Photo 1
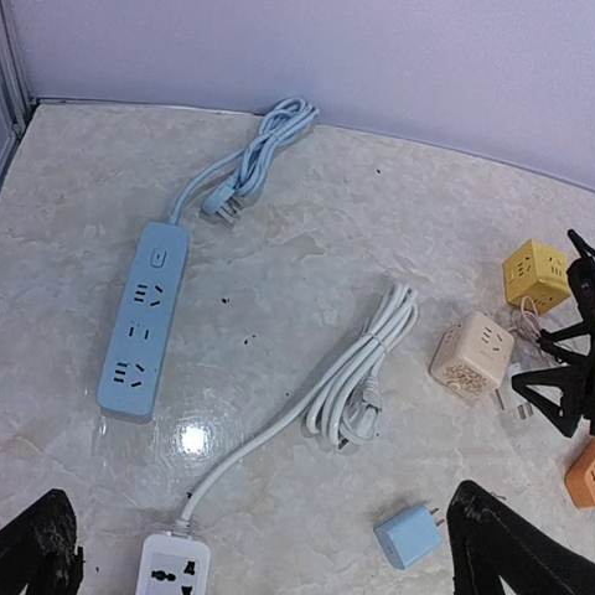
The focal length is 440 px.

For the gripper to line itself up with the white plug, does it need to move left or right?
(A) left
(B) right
A
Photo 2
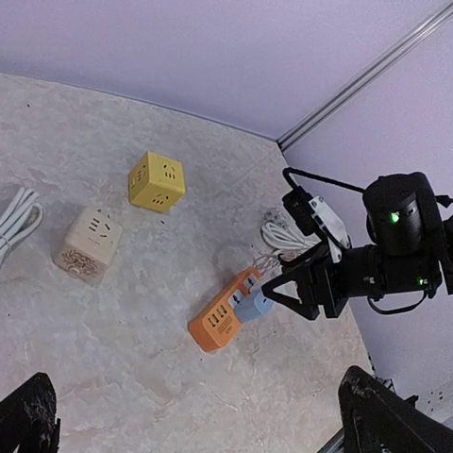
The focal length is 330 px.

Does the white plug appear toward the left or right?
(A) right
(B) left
B
